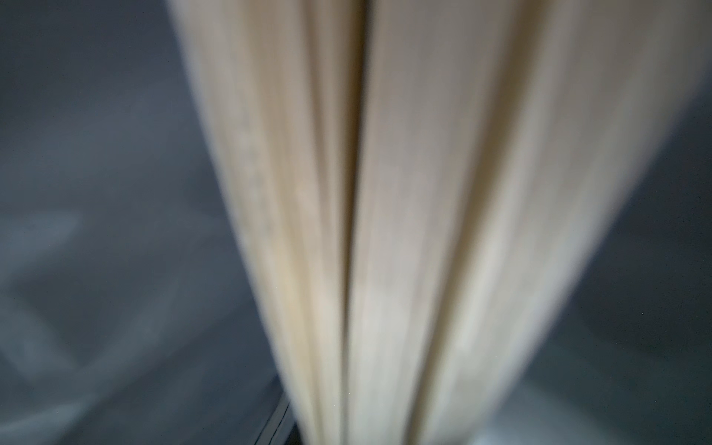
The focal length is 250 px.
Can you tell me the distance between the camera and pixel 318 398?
9.5 centimetres

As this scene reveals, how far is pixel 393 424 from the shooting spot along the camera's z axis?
8.9 cm

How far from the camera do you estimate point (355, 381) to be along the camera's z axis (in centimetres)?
8.9

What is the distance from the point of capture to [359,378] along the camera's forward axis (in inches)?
3.46

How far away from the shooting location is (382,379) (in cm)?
8.6

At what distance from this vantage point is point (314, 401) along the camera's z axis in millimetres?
95
